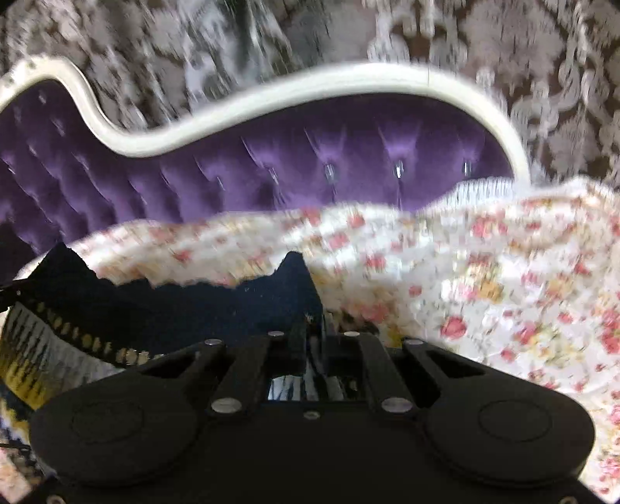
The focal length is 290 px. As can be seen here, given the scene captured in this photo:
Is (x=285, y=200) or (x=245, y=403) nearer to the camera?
(x=245, y=403)

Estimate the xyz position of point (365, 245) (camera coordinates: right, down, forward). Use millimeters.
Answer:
(58, -10, 315)

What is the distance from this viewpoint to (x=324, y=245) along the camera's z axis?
32.6 cm

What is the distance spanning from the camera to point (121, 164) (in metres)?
0.463

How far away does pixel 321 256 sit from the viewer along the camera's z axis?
30.7 cm

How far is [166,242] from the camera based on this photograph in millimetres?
389

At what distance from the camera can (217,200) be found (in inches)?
17.41

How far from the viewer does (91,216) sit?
0.497 meters

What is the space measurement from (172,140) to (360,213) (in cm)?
34.6

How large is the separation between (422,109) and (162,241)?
1.373 feet

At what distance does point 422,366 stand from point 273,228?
0.321 metres

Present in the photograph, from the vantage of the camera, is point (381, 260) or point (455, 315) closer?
point (455, 315)

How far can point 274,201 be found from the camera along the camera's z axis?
41.4 cm

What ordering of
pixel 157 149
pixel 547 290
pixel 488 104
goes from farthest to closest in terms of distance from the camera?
pixel 157 149
pixel 488 104
pixel 547 290

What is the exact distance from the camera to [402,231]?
0.327m

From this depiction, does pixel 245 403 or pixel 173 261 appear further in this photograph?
pixel 173 261

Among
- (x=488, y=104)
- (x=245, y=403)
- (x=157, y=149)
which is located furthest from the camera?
(x=157, y=149)

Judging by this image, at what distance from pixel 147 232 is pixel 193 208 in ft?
0.303

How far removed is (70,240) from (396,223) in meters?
0.703

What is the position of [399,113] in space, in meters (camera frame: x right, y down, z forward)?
(0.113, -0.185, 0.337)

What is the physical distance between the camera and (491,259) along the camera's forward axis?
252mm

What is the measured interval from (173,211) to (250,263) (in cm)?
25.8

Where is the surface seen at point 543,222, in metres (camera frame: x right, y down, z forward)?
(0.295, -0.040, 0.284)
